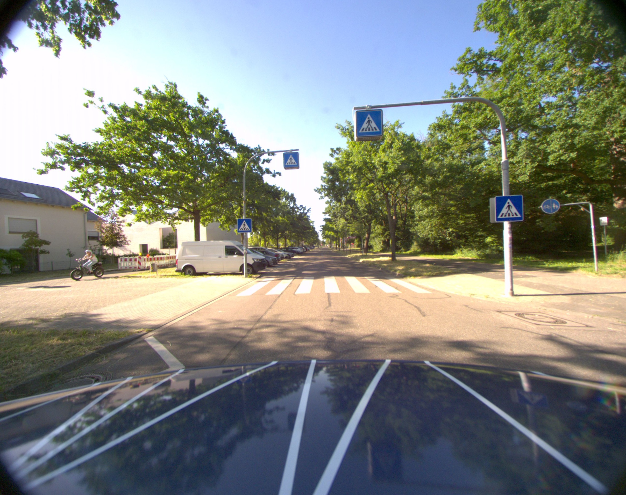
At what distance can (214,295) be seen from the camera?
827 cm

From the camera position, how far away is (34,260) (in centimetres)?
2187

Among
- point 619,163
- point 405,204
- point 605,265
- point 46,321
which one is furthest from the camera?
point 405,204

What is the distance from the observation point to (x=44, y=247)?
22335 millimetres

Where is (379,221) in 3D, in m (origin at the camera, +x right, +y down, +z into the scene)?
(11.74, -5.16, 39.86)

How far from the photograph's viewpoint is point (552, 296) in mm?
6569

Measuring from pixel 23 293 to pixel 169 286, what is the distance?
598 cm

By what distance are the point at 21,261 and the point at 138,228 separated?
2981 cm

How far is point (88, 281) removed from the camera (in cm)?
1239

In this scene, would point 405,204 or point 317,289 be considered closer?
point 317,289

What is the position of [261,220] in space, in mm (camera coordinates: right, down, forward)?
(-6518, -3629, 27268)

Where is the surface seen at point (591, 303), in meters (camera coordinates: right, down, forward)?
(7.27, 1.42, 5.77)

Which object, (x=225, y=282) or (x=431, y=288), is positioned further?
(x=225, y=282)

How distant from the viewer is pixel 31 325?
526 cm

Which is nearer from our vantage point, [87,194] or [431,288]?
[431,288]

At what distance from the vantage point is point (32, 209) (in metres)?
21.6

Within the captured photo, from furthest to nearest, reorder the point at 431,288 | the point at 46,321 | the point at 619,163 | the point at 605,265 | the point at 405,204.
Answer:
1. the point at 405,204
2. the point at 619,163
3. the point at 605,265
4. the point at 431,288
5. the point at 46,321

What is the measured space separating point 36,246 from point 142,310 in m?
24.4

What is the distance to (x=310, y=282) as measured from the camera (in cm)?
1030

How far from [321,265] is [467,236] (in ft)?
81.9

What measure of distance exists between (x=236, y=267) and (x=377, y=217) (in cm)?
3214

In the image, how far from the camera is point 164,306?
678cm

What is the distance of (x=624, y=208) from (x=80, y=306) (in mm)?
27506
